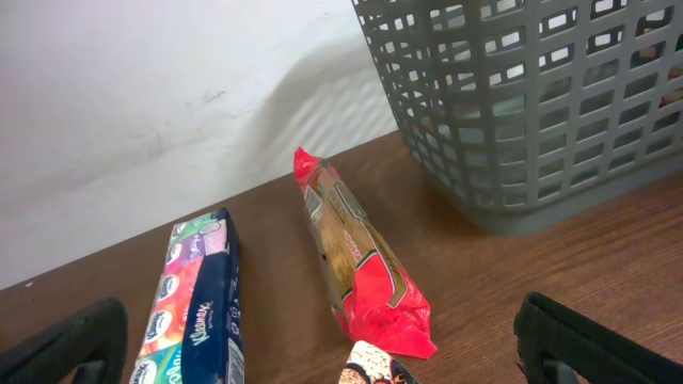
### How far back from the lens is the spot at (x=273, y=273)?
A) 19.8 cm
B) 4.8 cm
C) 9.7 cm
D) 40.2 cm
D) 40.2 cm

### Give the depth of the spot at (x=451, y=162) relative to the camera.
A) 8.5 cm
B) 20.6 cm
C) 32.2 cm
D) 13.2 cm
C) 32.2 cm

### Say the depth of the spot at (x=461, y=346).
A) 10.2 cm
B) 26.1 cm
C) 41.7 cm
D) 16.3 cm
B) 26.1 cm

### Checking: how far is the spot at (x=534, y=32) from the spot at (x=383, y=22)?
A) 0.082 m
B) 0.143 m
B) 0.143 m

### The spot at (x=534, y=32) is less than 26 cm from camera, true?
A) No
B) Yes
B) Yes

